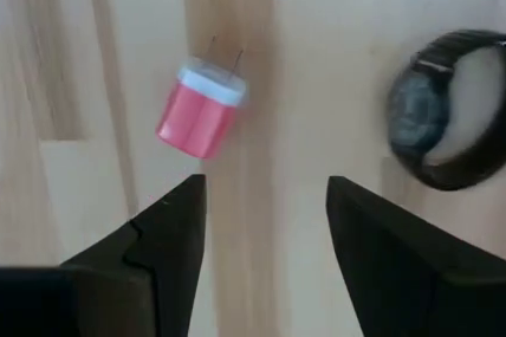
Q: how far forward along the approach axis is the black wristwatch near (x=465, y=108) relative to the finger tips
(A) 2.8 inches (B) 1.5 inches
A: A
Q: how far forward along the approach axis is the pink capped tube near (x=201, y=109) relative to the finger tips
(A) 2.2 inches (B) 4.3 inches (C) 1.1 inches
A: A
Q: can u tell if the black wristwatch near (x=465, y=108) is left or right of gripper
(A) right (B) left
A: A
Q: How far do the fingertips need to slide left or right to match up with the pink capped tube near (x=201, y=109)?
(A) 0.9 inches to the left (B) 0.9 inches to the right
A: A
